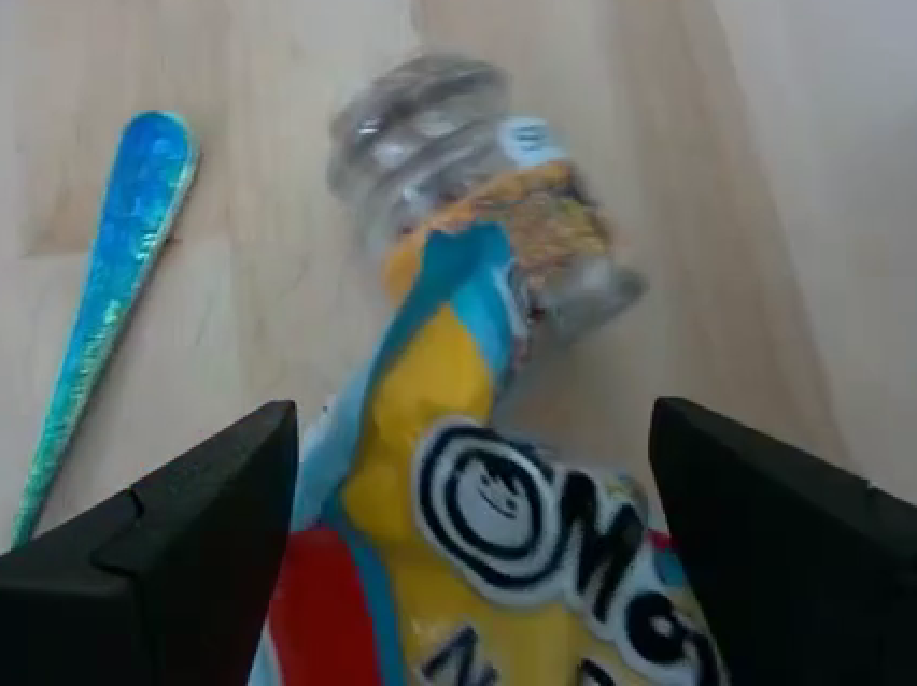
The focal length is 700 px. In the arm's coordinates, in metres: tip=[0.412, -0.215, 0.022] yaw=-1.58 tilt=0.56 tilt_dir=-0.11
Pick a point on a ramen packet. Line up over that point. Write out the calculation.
Ramen packet: at (470, 545)
Where the gripper would land: (477, 427)
Gap right in the image ≈ -0.004 m
Gap up in the image ≈ -0.015 m
Image right, in the arm's axes = (cos(yaw), sin(yaw)) = (cos(-1.58), sin(-1.58)) = (-0.009, -1.000)
Image up, in the arm's axes = (-sin(yaw), cos(yaw)) = (1.000, -0.009)
Move = gap right × image right + gap up × image up = -0.004 × (-0.009, -1.000) + (-0.015) × (1.000, -0.009) = (-0.015, 0.004) m
New position = tip + move = (0.412, -0.215) + (-0.015, 0.004) = (0.397, -0.211) m
Length of the move = √((-0.015)² + 0.004²) = 0.016 m
Already lined up (within 0.02 m)? 0.016 < 0.02, so yes
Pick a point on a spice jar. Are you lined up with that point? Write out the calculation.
Spice jar: at (485, 192)
Where the gripper would land: (477, 427)
Gap right in the image ≈ 0.002 m
Gap up in the image ≈ 0.037 m
Image right, in the arm's axes = (cos(yaw), sin(yaw)) = (cos(-1.58), sin(-1.58)) = (-0.009, -1.000)
Image up, in the arm's axes = (-sin(yaw), cos(yaw)) = (1.000, -0.009)
Move = gap right × image right + gap up × image up = 0.002 × (-0.009, -1.000) + 0.037 × (1.000, -0.009) = (0.037, -0.002) m
New position = tip + move = (0.412, -0.215) + (0.037, -0.002) = (0.449, -0.217) m
Length of the move = √(0.037² + (-0.002)²) = 0.037 m
Lined up (within 0.02 m)? 0.037 ≥ 0.02, so no
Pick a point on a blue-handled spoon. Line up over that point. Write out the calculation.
Blue-handled spoon: at (117, 310)
Where the gripper would land: (477, 427)
Gap right in the image ≈ -0.069 m
Gap up in the image ≈ 0.025 m
Image right, in the arm's axes = (cos(yaw), sin(yaw)) = (cos(-1.58), sin(-1.58)) = (-0.009, -1.000)
Image up, in the arm's axes = (-sin(yaw), cos(yaw)) = (1.000, -0.009)
Move = gap right × image right + gap up × image up = -0.069 × (-0.009, -1.000) + 0.025 × (1.000, -0.009) = (0.026, 0.069) m
New position = tip + move = (0.412, -0.215) + (0.026, 0.069) = (0.438, -0.146) m
Length of the move = √(0.026² + 0.069²) = 0.074 m
Already lined up (within 0.02 m)? 0.074 ≥ 0.02, so no
